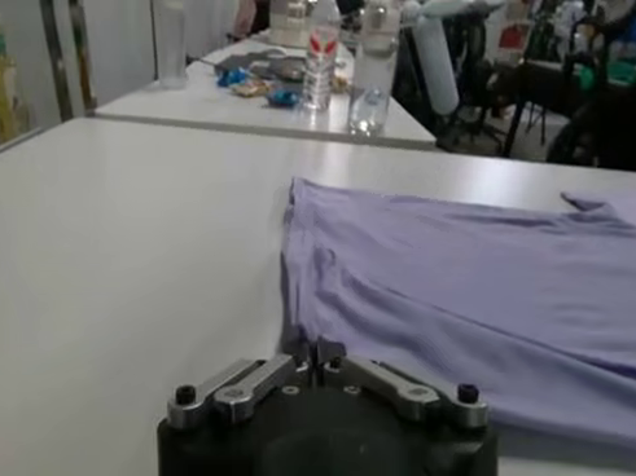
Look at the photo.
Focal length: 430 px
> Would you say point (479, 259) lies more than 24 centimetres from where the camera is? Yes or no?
yes
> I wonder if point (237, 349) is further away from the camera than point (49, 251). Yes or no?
no
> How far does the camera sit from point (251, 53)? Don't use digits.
one hundred sixty-four centimetres
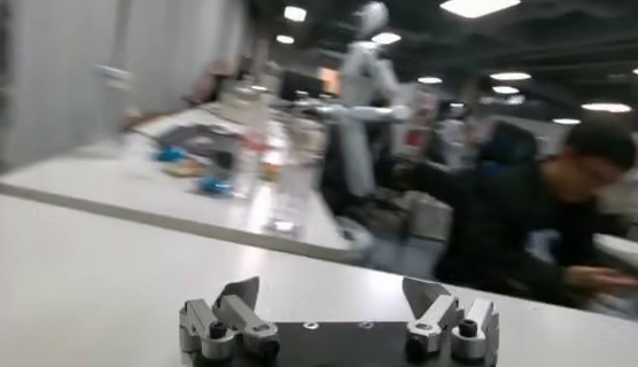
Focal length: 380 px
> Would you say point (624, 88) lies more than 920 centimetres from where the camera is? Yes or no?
no
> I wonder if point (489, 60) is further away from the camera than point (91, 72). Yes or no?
yes
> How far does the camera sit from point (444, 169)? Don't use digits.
two hundred ninety-one centimetres
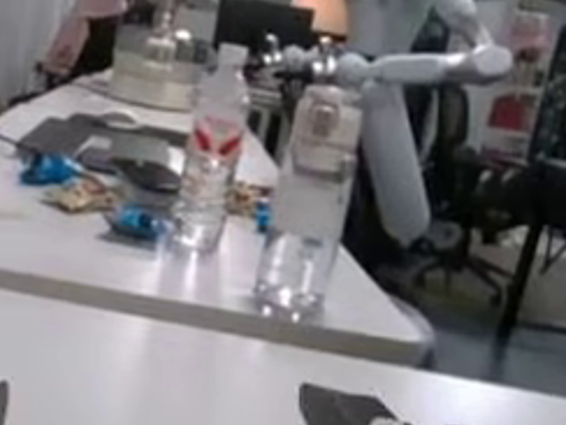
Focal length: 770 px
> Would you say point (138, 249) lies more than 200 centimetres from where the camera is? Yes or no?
no
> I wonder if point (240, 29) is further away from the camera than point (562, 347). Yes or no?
yes
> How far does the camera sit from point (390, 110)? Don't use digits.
two hundred thirty-two centimetres
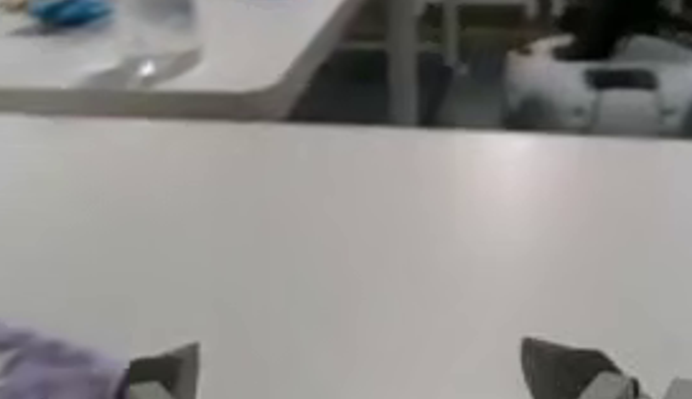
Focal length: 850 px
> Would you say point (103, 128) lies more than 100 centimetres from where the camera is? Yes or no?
no
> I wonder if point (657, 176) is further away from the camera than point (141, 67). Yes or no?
no
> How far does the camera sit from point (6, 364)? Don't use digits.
thirty-seven centimetres
